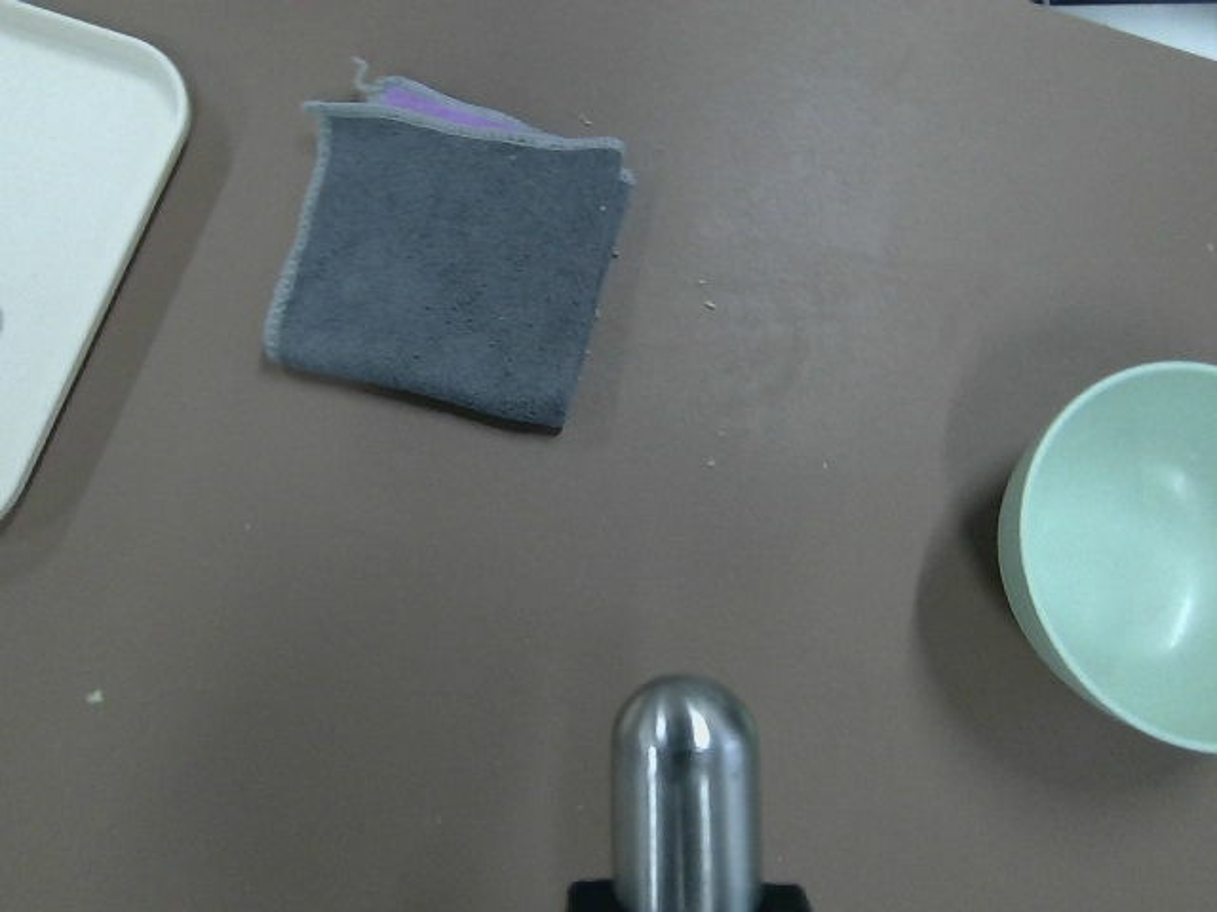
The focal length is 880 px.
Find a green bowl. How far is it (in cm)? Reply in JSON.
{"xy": [1109, 508], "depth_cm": 35.0}
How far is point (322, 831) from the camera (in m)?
0.316
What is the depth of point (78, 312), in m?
0.347
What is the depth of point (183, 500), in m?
0.337
